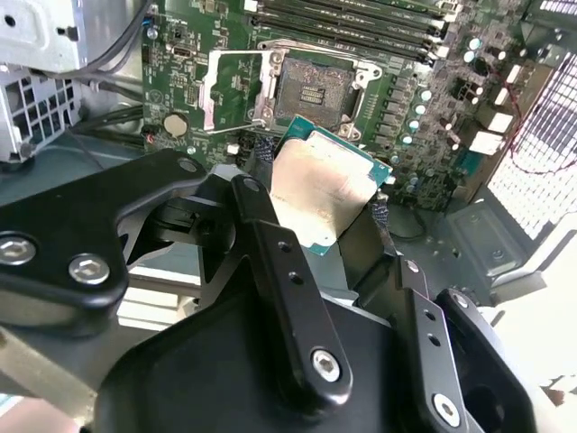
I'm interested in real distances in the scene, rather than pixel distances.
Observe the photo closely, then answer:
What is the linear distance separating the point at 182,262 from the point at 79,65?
137 mm

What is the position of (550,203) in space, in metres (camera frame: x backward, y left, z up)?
(-0.238, -0.178, 0.008)

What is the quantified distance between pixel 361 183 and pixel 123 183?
0.091 meters

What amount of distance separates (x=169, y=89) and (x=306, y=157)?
0.216 m

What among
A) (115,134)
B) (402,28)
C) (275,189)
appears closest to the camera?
(275,189)

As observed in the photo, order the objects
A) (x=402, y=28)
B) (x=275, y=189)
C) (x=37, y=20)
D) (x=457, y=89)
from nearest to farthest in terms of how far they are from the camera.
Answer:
(x=275, y=189)
(x=37, y=20)
(x=402, y=28)
(x=457, y=89)

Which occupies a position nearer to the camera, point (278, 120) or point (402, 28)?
point (402, 28)

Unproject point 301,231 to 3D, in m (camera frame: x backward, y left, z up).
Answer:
(-0.156, -0.006, -0.007)

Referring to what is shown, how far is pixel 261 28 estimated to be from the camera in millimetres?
275

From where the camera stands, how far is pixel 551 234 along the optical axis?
0.729 ft

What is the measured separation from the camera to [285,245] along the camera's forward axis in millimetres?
88

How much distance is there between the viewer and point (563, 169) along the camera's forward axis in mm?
233

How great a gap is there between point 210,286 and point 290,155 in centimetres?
6.0

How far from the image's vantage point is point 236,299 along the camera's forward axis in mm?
75

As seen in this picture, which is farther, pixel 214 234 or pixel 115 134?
pixel 115 134

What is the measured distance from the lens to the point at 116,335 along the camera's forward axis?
0.210ft

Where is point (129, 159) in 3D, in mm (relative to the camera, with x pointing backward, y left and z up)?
(-336, 149, 52)

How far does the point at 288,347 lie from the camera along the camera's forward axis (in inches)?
2.43

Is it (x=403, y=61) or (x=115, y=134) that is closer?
(x=403, y=61)

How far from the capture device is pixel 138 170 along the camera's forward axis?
0.090 meters

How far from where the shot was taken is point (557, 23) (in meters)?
0.233

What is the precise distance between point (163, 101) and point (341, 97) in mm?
153

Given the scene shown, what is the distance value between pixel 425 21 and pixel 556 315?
230 millimetres
